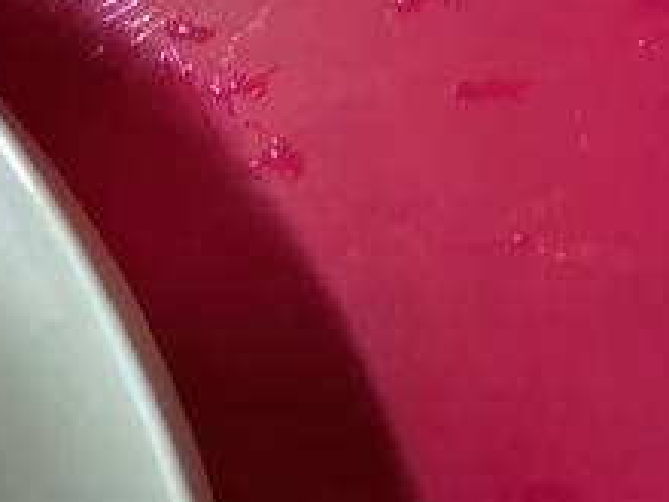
What's the distance from my viewpoint to the spot at 424,196? I need it in centimetres. No need to be exact. Reply in plain English.
Answer:
Around 9 cm.
What's the distance from my viewpoint to the spot at 68,181? I need it in centimetres. No need to be exact. Reply in plain English.
Answer:
Around 10 cm.
What's the distance from my viewpoint to the spot at 120,108? I need it in centimetres. No need to be exact. Reply in plain English.
Answer:
Around 10 cm.
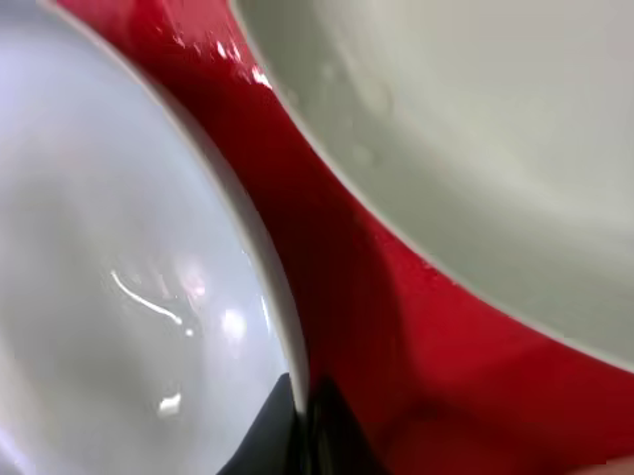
What's the distance from my viewpoint to the spot at 481,407? I need it in centimetres. No need to be exact. Reply in plain English.
Answer:
Around 9 cm.
What's the distance from my viewpoint to the spot at 576,135? I need it in centimetres. No need to be exact. Reply in plain English.
Answer:
Around 7 cm.
What's the distance from my viewpoint to the spot at 99,331? I need it in centimetres. No need to be exact. Reply in plain English.
Answer:
Around 12 cm.
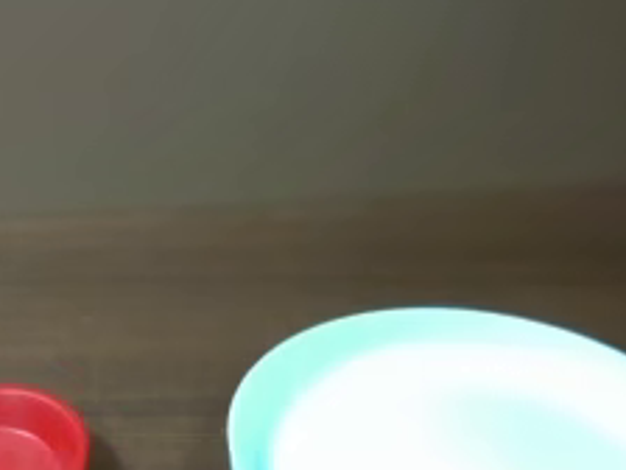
What's the distance from my viewpoint to the spot at 607,85? I need it in centimetres. No need to be exact. Reply in plain English.
Answer:
Around 63 cm.
What's the distance from my viewpoint to the spot at 96,303? I need it in centimetres. No need to be exact. Reply in plain English.
Answer:
Around 51 cm.
What's the distance from my viewpoint to the spot at 107,102? I need it in centimetres. No need to be exact. Reply in plain English.
Answer:
Around 58 cm.
